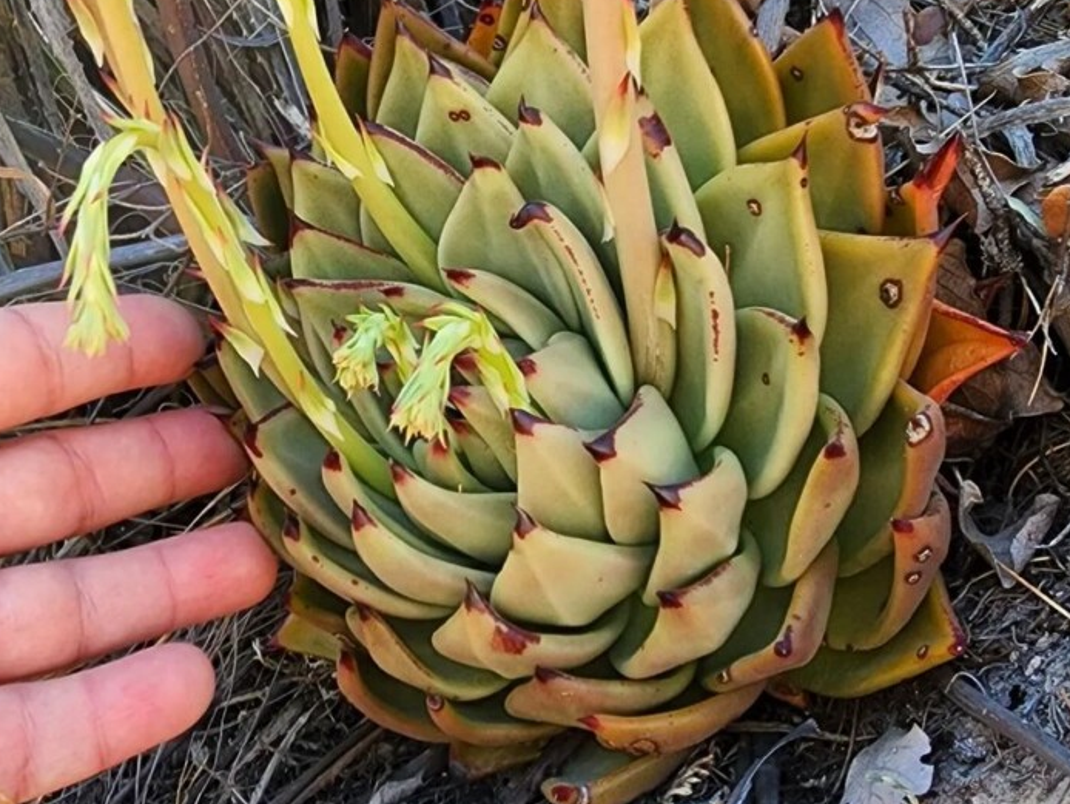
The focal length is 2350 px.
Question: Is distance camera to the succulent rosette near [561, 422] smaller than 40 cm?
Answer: no

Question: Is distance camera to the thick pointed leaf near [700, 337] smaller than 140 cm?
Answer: yes

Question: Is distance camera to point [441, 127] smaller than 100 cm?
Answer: yes

